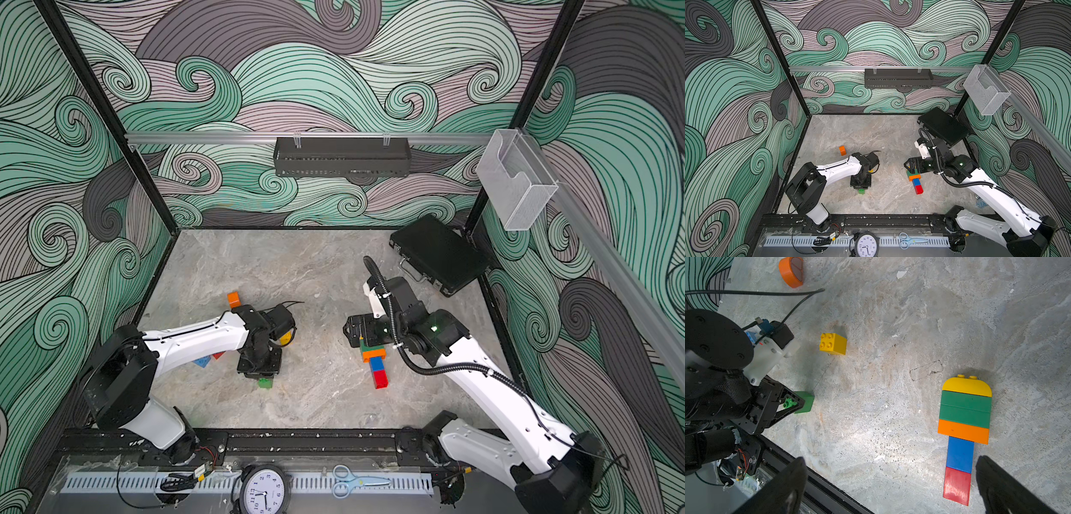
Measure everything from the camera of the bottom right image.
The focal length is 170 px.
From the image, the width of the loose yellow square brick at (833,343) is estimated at 4.9 cm.
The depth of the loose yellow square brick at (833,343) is 31.9 cm.
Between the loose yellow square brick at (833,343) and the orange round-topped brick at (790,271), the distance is 21.0 cm.
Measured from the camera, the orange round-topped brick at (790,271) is 38.5 cm away.
